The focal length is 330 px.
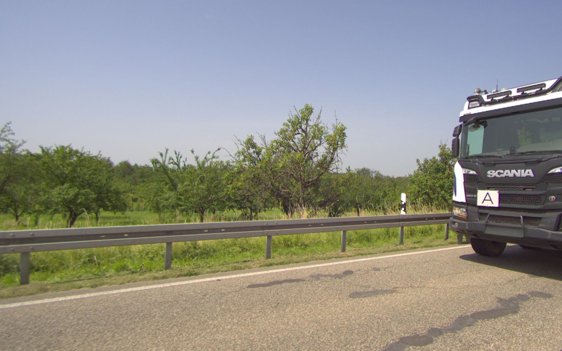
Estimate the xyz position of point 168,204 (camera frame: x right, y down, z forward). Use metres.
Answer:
(-6.83, 1.68, 19.81)

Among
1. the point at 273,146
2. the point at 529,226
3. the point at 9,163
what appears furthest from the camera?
the point at 9,163

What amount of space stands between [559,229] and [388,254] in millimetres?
3042

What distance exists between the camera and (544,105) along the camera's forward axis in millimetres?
6180

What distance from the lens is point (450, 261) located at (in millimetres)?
6332

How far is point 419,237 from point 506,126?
369cm

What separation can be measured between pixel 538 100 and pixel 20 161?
71.6 ft

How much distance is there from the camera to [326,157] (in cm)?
1274

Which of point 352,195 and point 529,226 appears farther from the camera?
point 352,195

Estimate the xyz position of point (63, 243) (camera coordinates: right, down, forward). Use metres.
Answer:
(-3.25, 0.98, 4.90)

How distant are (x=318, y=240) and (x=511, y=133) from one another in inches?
220

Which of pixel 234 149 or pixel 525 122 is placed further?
pixel 234 149

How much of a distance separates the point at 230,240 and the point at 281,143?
579 cm

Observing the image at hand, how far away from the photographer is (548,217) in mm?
6032

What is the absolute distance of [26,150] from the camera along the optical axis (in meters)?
17.0

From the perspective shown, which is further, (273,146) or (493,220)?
(273,146)

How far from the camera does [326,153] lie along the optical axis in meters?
12.6

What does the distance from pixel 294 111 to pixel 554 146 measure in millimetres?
8213

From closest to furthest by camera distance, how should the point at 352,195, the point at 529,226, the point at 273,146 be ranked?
1. the point at 529,226
2. the point at 273,146
3. the point at 352,195

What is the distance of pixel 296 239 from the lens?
8.76 metres

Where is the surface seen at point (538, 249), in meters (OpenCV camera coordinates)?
(6.19, 1.71, 7.64)

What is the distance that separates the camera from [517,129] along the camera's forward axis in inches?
316

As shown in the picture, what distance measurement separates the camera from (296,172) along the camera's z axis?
40.1 ft
